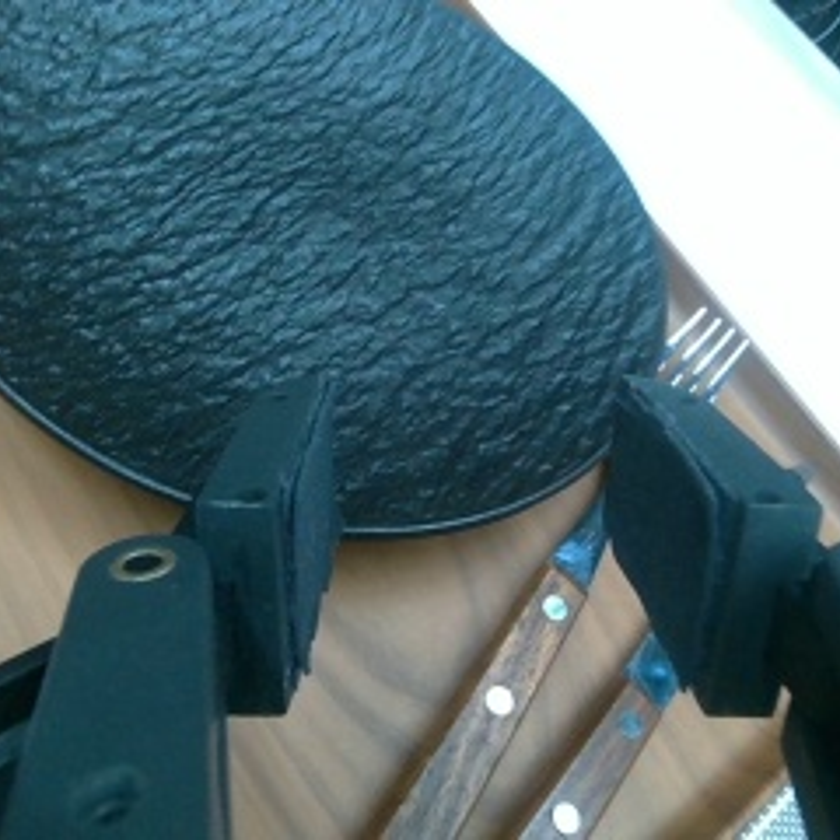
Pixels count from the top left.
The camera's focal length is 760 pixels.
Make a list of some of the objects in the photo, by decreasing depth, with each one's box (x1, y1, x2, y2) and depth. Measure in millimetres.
knife with wooden handle: [522, 634, 679, 840]; 163 mm
knife with wooden handle: [382, 500, 606, 840]; 153 mm

